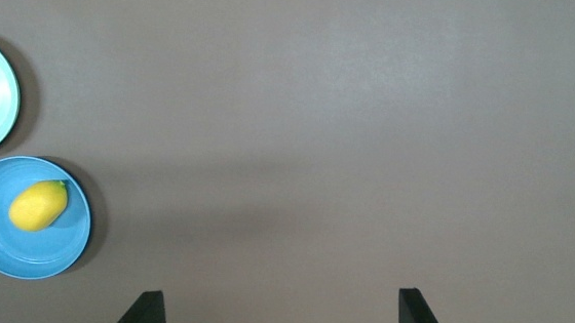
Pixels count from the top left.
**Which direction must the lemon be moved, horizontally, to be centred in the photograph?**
right

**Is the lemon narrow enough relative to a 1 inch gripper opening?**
no

